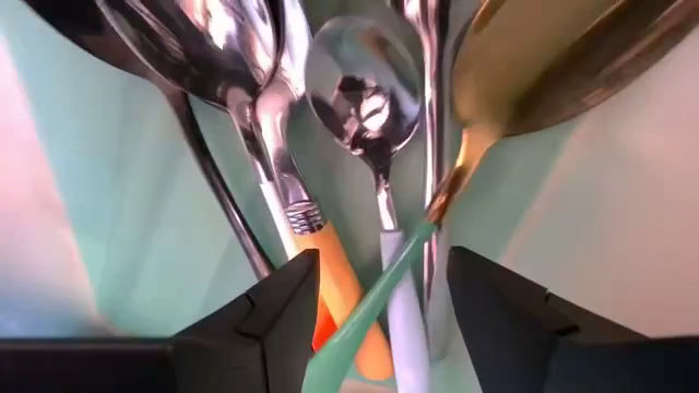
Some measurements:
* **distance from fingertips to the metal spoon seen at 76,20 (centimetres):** 10.1
